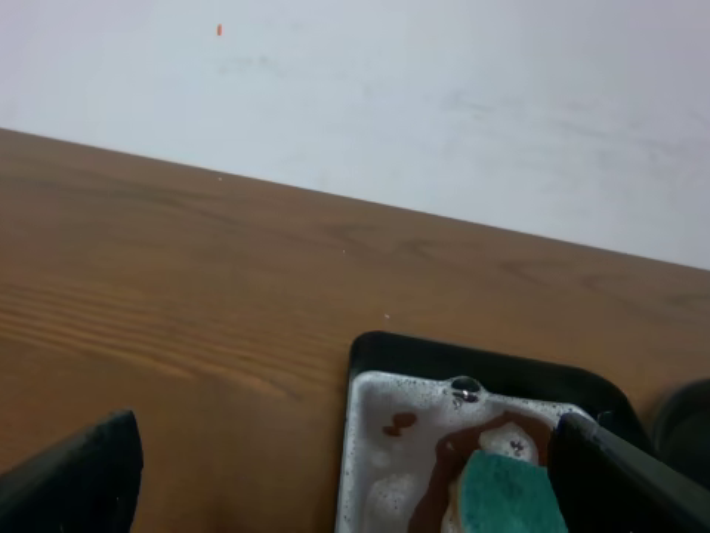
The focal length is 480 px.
Input: Can you measure the spot at pixel <505, 434> to the spot at pixel <394, 437>? Use cm. Number only.
Output: 7.4
Input: So how far away from us is the spot at pixel <462, 307> in this picture? Use cm. Number only.
Output: 44.5
Input: In three-dimensional space, how far apart are the spot at pixel <376, 142> and the spot at pixel <462, 307>? Use cm. Number only.
Output: 23.2
Input: Please report the distance between the lens and the spot at pixel <542, 384>. Use cm. Number only.
Output: 33.1
Input: Let me know how far beyond the spot at pixel <505, 434> the spot at pixel <376, 142> sits along the viewing direction. Use cm. Number only.
Output: 25.9
Input: How far does the spot at pixel <500, 65> lie from the point of view of this shot? Use cm. Number only.
Output: 51.9
